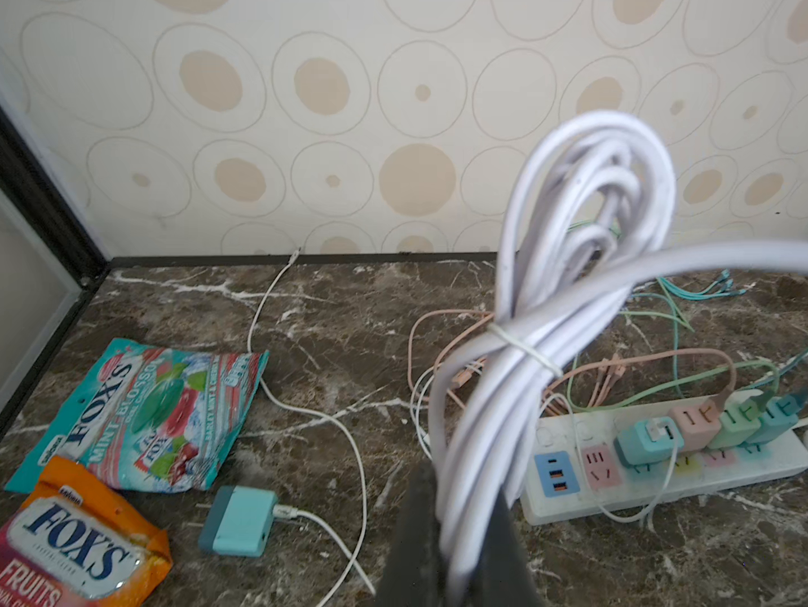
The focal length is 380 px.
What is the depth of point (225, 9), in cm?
35.9
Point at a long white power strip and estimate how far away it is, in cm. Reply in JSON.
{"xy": [588, 481], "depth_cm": 33.8}
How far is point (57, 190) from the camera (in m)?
0.441
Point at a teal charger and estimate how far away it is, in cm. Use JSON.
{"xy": [235, 532], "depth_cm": 29.0}
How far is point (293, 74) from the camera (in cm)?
40.6
